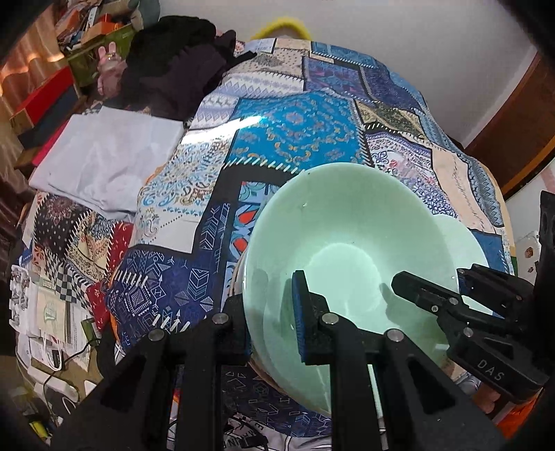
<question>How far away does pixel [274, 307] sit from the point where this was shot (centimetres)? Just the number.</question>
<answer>11.5</answer>
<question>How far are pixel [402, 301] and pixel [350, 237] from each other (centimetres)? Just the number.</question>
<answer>6.1</answer>
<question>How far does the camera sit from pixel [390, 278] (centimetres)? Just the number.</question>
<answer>13.4</answer>
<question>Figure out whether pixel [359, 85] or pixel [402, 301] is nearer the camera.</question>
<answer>pixel [402, 301]</answer>
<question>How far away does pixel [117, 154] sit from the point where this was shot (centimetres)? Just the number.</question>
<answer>36.1</answer>
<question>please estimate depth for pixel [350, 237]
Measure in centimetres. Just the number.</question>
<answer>14.2</answer>
